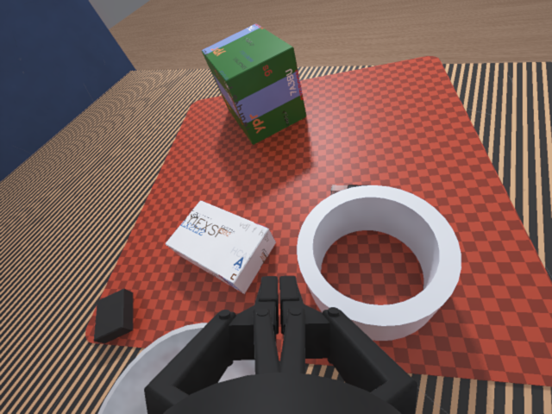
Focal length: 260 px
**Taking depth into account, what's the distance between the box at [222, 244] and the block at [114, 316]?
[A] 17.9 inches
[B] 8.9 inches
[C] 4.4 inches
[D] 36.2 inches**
[C] 4.4 inches

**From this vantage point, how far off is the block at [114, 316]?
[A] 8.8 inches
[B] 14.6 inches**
[A] 8.8 inches

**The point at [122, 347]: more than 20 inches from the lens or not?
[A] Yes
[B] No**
[B] No

